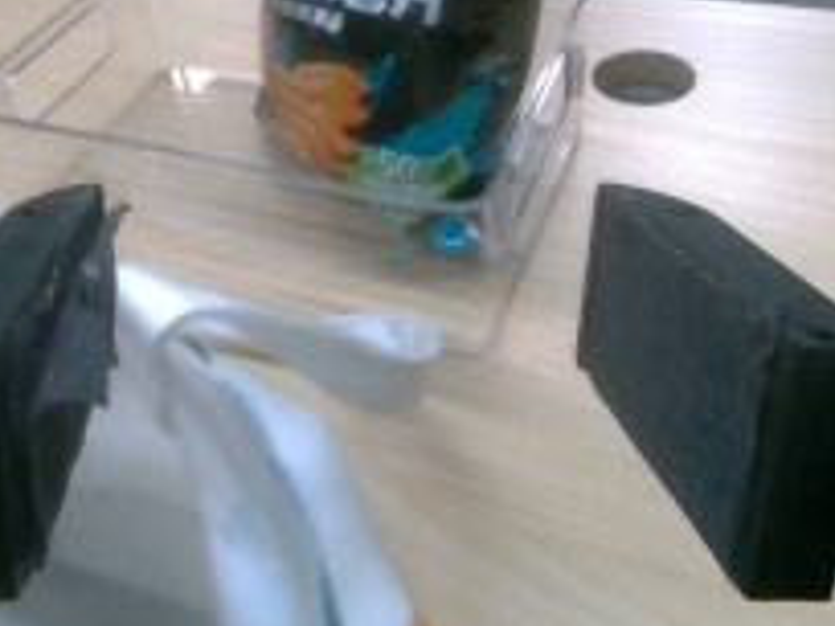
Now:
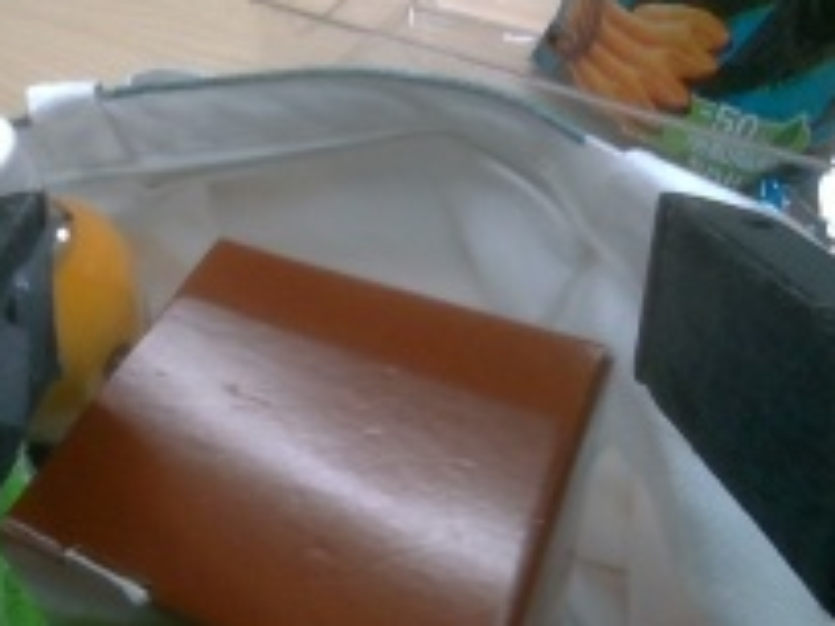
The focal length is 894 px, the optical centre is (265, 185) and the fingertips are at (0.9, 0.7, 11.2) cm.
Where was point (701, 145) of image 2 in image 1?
[375, 187]
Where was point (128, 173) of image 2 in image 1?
out of view
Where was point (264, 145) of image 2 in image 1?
out of view
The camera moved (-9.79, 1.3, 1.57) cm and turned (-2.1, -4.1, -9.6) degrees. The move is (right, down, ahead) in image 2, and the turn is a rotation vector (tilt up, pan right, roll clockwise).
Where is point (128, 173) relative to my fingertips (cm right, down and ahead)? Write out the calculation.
Same point in image 1: out of view, so can't triangulate
Depth ~ 27.7 cm
Right of the camera = (x - centre x) * depth / focal length = (128 - 265) * 27.7 / 894 = -4.2 cm
Down from the camera = (y - centre y) * depth / focal length = (173 - 185) * 27.7 / 894 = -0.4 cm
Offset = (right, down, depth) - fingertips = (-4.2, -0.4, 27.7) - (0.9, 0.7, 11.2) = (-5.1, -1.1, 16.5) cm
Would closing now pinch that exact spot? no
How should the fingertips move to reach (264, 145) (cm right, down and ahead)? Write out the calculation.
Same point in image 1: out of view, so can't triangulate
Depth ~ 25.1 cm
Right of the camera = (x - centre x) * depth / focal length = (264 - 265) * 25.1 / 894 = 0.0 cm
Down from the camera = (y - centre y) * depth / focal length = (145 - 185) * 25.1 / 894 = -1.1 cm
Offset = (right, down, depth) - fingertips = (0.0, -1.1, 25.1) - (0.9, 0.7, 11.2) = (-0.9, -1.8, 13.9) cm
Would closing now pinch that exact spot? no
